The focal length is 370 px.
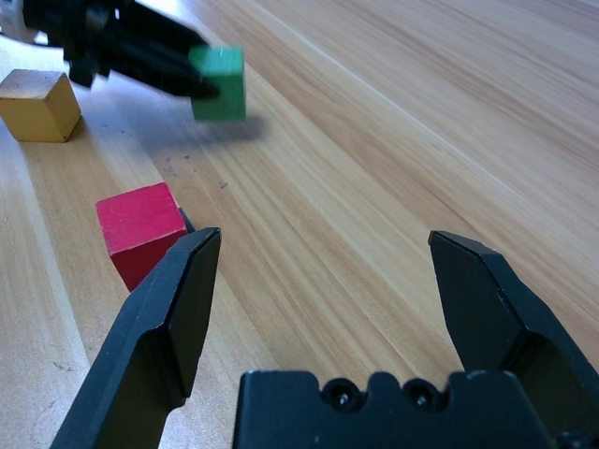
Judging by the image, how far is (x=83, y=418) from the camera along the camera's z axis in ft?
0.20

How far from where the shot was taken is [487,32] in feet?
1.53

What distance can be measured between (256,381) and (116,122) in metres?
0.31

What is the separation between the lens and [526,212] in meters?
0.26

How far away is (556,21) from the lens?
497mm

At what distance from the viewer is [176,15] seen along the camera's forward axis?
1.485 feet

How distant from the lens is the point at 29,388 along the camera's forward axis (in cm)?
17.6

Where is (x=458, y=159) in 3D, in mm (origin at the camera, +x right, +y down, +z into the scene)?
(133, -52, 299)

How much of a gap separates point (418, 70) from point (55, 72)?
34.0 centimetres

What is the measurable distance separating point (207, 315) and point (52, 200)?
20.5 centimetres

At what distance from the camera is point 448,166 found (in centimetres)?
29.3

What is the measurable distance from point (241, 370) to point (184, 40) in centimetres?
23.9

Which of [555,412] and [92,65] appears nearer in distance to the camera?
[555,412]

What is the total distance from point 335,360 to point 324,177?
138 mm

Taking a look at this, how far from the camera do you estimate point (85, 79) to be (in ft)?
0.81

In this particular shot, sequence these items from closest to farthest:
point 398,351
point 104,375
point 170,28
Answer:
point 104,375, point 398,351, point 170,28

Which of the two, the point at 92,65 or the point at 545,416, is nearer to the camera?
the point at 545,416

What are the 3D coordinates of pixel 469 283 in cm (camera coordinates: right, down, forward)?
(4.8, 1.7, 10.2)

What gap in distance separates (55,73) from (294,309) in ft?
0.85

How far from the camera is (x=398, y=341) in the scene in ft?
0.65

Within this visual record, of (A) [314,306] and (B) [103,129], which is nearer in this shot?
(A) [314,306]

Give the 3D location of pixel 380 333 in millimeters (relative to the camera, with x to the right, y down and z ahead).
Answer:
(47, 59, 201)

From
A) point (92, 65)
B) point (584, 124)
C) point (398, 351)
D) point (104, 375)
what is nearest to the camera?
point (104, 375)
